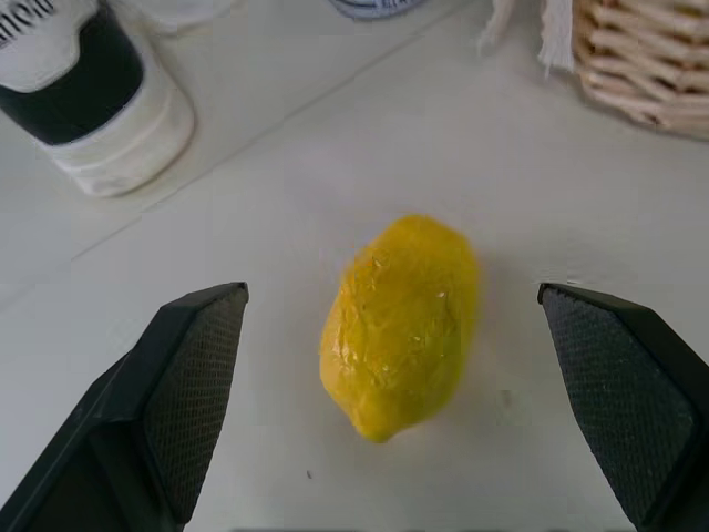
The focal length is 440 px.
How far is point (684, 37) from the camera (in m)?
0.152
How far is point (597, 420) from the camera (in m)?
0.080
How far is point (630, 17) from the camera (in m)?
0.163
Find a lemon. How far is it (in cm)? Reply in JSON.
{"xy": [401, 325], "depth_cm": 12.8}
